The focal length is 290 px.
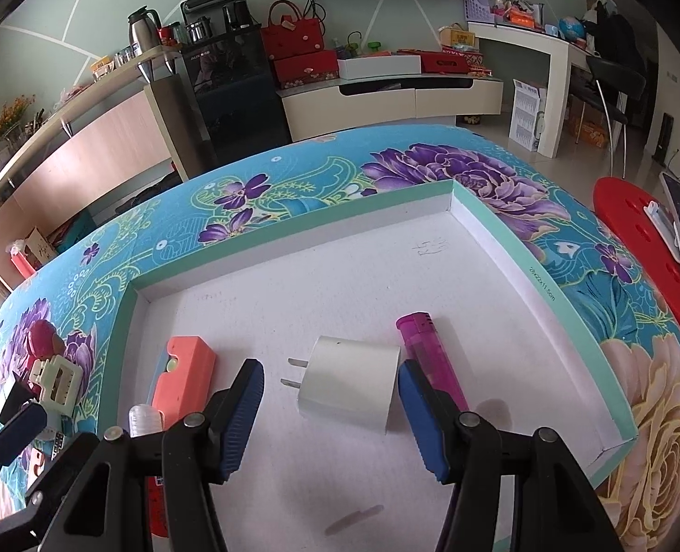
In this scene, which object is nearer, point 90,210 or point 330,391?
point 330,391

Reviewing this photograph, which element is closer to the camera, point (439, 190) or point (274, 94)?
point (439, 190)

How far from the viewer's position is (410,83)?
1137 mm

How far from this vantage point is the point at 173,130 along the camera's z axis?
774 mm

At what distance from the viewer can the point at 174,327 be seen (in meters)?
0.189

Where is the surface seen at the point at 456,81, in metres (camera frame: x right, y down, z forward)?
(0.638, -1.061, 1.175)

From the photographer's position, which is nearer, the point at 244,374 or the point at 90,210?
the point at 244,374

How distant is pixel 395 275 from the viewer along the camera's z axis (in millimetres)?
192

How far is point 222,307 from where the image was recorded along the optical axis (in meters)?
0.195

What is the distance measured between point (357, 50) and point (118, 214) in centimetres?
149.5

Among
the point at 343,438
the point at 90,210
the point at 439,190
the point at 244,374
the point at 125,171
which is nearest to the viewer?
the point at 244,374

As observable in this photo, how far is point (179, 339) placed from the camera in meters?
0.155

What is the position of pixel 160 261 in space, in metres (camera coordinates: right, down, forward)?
(-0.183, -0.018, 0.248)

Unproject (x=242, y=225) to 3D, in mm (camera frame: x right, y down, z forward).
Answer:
(-94, -50, 261)

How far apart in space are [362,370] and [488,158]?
0.307m

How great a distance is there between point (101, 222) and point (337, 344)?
193.4 cm

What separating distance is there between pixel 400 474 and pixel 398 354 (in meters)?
0.061

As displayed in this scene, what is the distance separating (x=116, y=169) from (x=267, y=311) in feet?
4.852

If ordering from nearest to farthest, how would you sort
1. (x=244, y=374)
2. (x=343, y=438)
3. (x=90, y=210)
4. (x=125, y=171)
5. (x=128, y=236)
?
(x=244, y=374) < (x=343, y=438) < (x=128, y=236) < (x=125, y=171) < (x=90, y=210)

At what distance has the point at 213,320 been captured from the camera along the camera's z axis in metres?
0.188

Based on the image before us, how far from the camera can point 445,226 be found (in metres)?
0.218

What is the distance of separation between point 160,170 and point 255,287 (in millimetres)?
1518

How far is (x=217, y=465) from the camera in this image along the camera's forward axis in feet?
0.187
